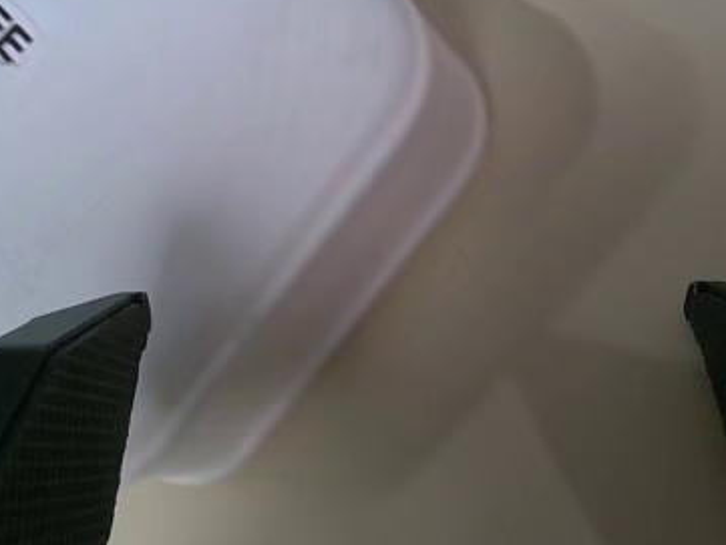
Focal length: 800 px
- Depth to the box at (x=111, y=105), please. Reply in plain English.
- From where the picture was taken, the box at (x=111, y=105) is about 12.1 cm away.
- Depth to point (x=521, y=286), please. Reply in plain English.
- From where the picture was taken, point (x=521, y=286) is about 11.0 cm away.
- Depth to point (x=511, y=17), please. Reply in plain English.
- From where the picture was taken, point (x=511, y=17) is about 12.0 cm away.
